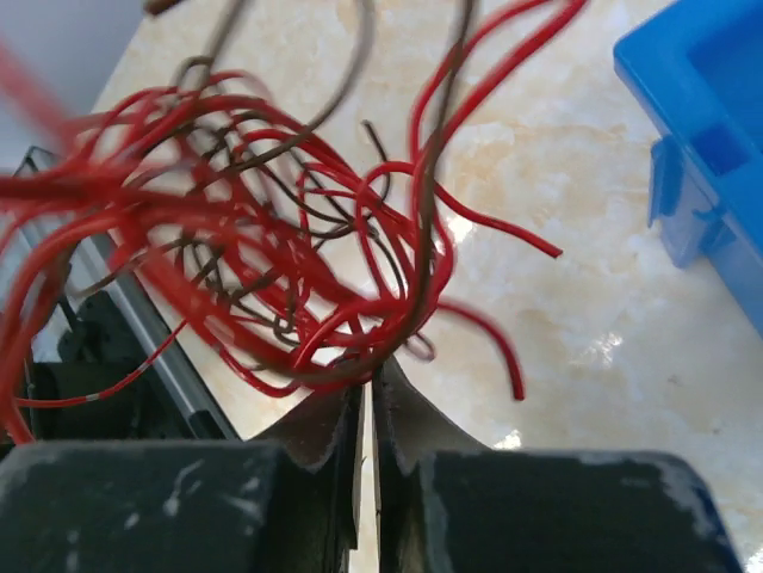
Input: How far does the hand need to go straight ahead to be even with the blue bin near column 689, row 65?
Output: approximately 2.6 cm
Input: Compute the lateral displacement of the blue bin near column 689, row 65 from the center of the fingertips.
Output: right 7.4 cm
